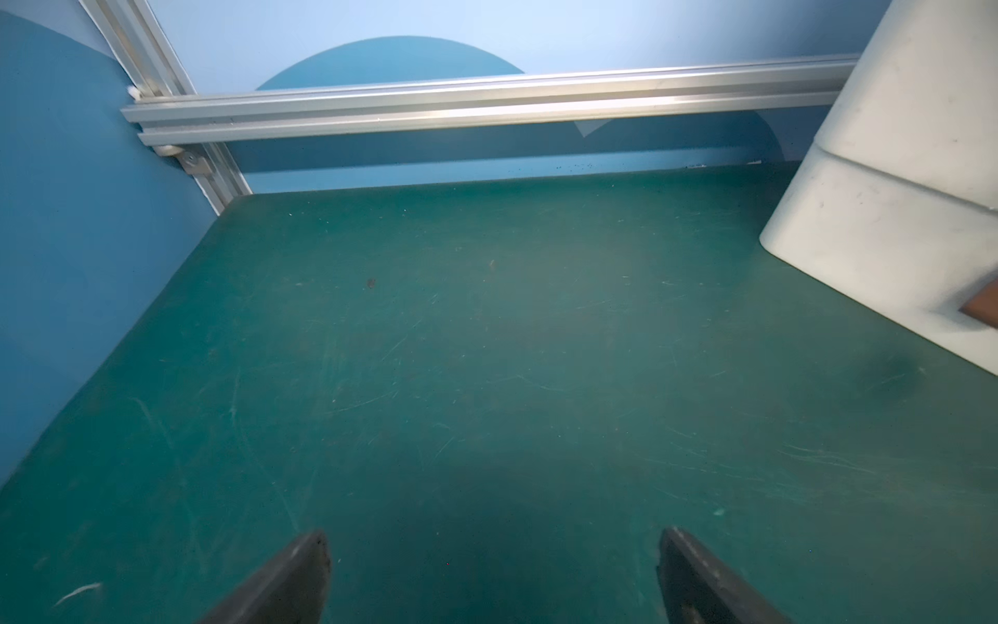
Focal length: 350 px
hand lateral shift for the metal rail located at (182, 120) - left: 28 centimeters
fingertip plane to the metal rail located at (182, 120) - 31 centimeters
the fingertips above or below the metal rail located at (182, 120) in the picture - below
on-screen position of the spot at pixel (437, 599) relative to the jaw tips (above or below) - below
